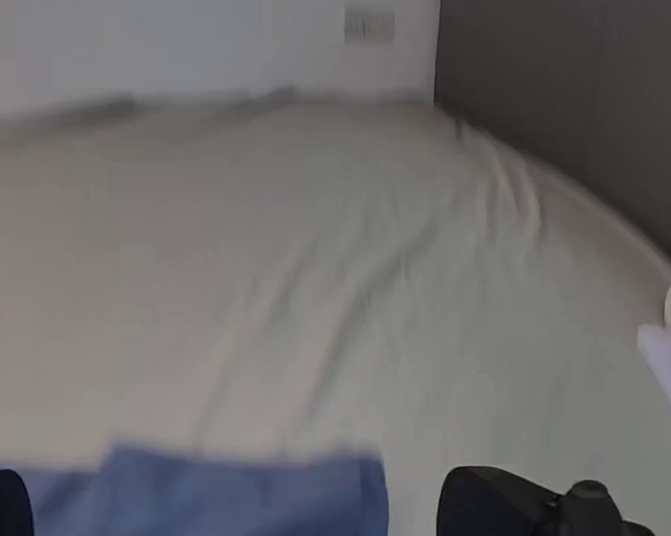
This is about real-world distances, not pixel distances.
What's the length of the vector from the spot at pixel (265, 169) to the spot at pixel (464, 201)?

14.4 inches.

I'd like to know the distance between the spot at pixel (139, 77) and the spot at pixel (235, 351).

46.2 inches.

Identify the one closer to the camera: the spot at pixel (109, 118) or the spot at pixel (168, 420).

The spot at pixel (168, 420).

